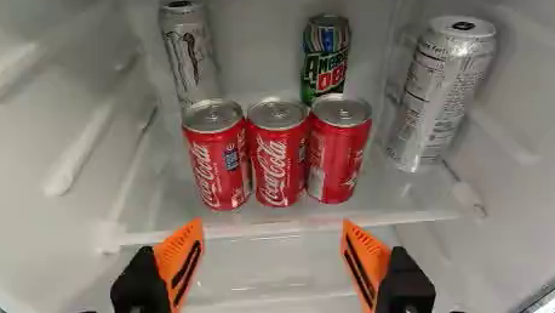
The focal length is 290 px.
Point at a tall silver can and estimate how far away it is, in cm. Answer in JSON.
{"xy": [456, 49], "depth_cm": 24.5}
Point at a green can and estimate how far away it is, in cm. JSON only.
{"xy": [326, 34], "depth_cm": 37.0}
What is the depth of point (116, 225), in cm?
30.0
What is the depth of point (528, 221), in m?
0.253
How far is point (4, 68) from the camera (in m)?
0.185
